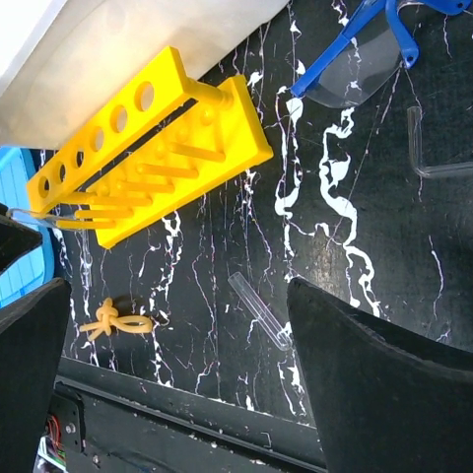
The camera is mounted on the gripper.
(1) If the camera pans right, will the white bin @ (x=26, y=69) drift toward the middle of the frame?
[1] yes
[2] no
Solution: [2] no
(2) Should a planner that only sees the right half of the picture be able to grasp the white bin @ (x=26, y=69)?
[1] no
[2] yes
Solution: [1] no
